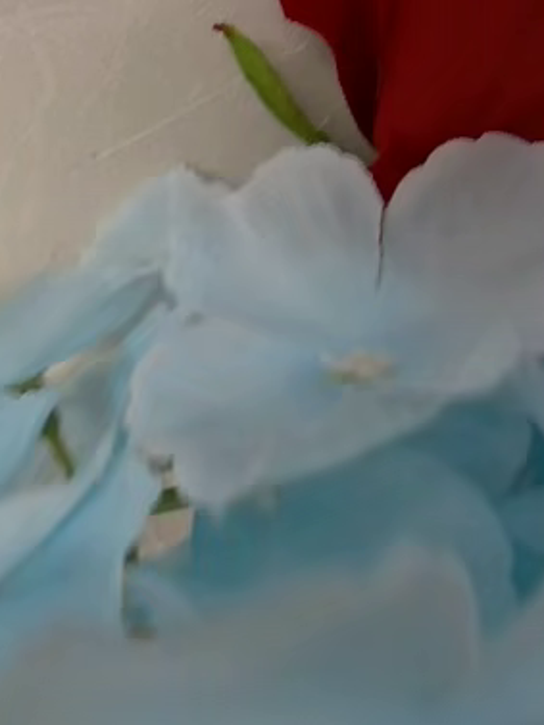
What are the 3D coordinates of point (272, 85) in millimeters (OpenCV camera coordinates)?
(0, -43, 113)

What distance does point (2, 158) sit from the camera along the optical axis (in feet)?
0.377

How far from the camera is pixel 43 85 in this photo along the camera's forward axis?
110 millimetres

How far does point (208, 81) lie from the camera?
0.113 meters

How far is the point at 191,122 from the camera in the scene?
0.379 feet

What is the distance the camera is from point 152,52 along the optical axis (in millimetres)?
110

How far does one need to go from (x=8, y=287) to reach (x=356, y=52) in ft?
0.222

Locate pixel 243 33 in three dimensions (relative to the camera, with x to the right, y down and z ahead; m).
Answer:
(-0.004, -0.049, 0.110)

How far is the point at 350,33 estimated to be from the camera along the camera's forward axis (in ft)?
0.359

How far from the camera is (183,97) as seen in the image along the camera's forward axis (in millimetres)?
113

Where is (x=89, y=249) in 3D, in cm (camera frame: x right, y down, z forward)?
(-3.0, -1.8, 12.1)

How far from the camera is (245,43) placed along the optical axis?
0.110 metres

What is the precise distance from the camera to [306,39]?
4.38 inches
